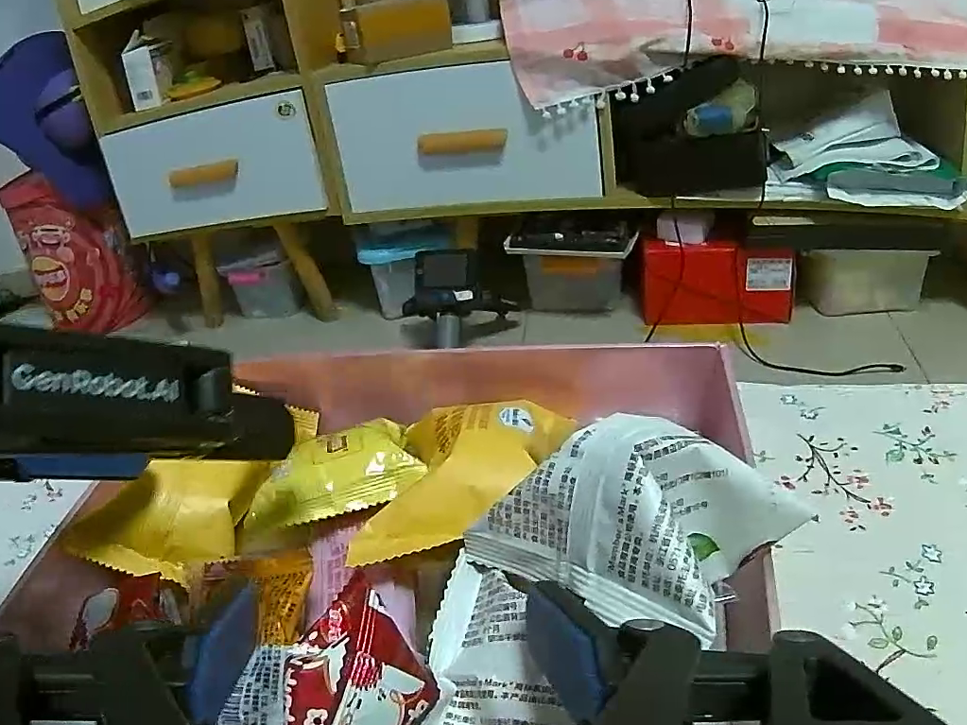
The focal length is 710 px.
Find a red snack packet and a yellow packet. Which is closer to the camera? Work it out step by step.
Red snack packet: at (356, 684), depth ≈ 15.1 cm
Yellow packet: at (356, 467), depth ≈ 24.3 cm
Depths: 15.1 < 24.3
Closer to the camera: red snack packet
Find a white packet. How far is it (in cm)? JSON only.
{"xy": [640, 514], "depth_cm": 15.3}
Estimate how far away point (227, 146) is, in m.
0.965
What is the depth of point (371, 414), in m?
0.333
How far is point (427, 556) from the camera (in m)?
0.214
